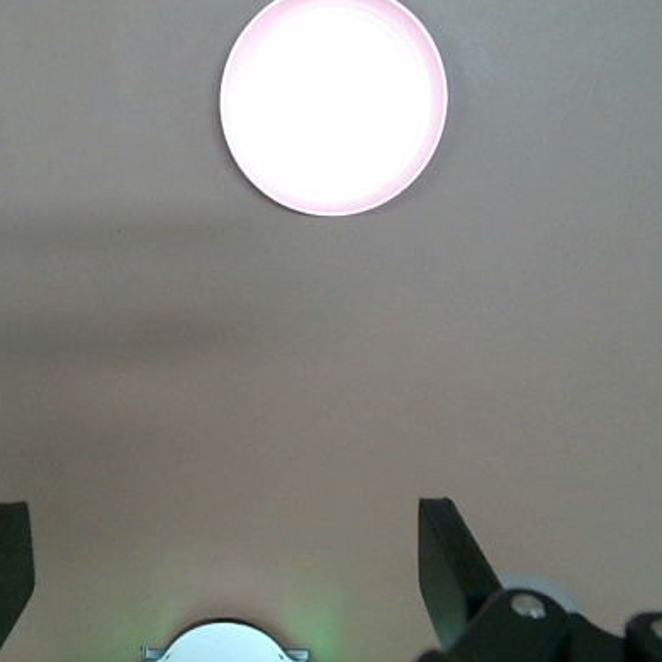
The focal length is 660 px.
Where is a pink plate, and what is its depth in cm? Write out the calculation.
Location: (335, 95)
Opposite edges: (221, 99), (447, 99)
Apparent size = 447 - 221 = 226 px
True size ≈ 19.4 cm
Depth = focal length * true size / apparent size = 660 * 19.4 / 226 = 56.7 cm
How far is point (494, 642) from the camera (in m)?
0.095
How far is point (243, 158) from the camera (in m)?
0.581
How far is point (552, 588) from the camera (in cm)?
70.0
